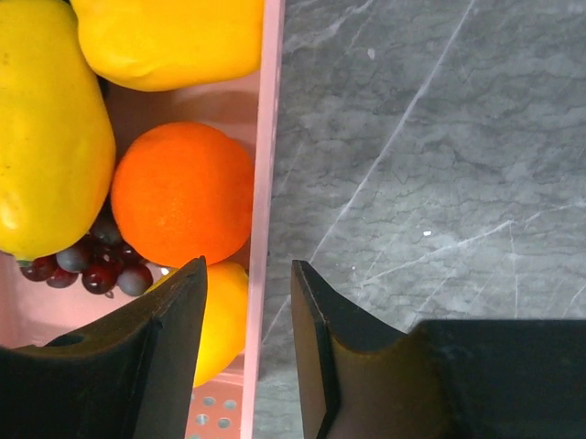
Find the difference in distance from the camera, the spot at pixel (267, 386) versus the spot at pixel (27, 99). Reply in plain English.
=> By about 12.9 centimeters.
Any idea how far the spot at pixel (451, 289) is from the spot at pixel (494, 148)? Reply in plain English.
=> Close to 8.7 centimeters.
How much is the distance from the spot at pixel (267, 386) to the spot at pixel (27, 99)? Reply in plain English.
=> 23.0 centimeters
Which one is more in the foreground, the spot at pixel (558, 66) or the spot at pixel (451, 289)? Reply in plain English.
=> It looks like the spot at pixel (558, 66) is nearer.
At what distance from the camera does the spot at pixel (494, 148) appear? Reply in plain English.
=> Approximately 22.7 centimeters.
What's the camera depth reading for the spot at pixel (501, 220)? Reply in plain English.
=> It's 23.7 centimeters away.
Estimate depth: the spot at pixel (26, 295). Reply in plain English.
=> I'd estimate 27.8 centimeters.
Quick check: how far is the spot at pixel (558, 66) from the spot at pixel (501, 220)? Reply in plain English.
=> ~8.5 centimeters
